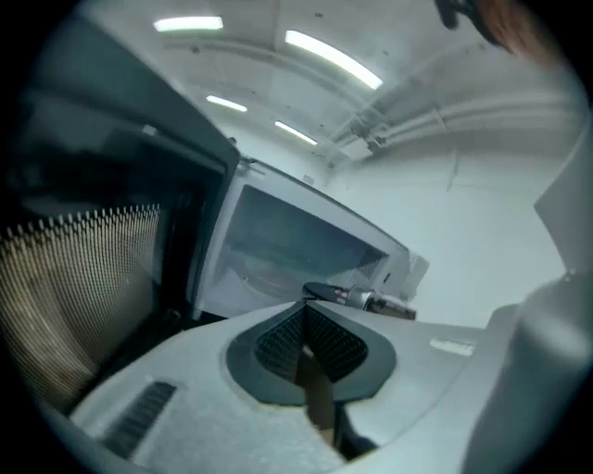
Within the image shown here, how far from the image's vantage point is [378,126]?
2142mm

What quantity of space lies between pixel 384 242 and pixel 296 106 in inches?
181.44

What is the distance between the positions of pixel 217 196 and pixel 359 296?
0.681 feet

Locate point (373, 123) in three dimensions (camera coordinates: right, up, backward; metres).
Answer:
(1.566, 2.377, -2.347)

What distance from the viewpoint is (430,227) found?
4.643 feet

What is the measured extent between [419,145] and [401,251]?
3.066 meters

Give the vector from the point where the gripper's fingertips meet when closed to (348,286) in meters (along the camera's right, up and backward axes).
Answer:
(0.107, -0.075, -0.205)

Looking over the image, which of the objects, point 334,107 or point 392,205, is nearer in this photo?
point 392,205

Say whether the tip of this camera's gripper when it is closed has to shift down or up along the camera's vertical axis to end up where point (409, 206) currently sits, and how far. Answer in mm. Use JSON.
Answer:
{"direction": "up", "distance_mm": 466}

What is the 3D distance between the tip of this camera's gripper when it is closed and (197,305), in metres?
0.193

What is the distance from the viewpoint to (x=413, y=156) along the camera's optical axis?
196.3 cm

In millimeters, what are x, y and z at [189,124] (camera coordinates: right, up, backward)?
(-75, 73, -64)

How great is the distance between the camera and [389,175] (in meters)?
2.437

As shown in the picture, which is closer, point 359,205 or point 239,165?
point 239,165

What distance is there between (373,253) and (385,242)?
0.208 ft

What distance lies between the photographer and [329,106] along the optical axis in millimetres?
2645

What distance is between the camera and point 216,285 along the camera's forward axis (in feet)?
0.696

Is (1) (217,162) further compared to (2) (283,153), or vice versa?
(2) (283,153)

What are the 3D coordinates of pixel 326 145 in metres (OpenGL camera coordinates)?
(0.849, 2.932, -4.176)

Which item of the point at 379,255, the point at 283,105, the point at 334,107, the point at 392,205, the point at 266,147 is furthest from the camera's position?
the point at 266,147

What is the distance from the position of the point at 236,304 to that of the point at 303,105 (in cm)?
449.7

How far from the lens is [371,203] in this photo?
105.94 inches

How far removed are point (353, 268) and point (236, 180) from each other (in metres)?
0.305

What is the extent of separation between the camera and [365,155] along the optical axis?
305.7 cm

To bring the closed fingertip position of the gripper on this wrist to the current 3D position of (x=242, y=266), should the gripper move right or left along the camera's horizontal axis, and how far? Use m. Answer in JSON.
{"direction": "left", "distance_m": 0.150}

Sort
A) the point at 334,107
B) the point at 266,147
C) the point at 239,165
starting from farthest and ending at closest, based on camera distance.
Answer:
the point at 266,147 > the point at 334,107 > the point at 239,165

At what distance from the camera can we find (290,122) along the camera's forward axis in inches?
149.43
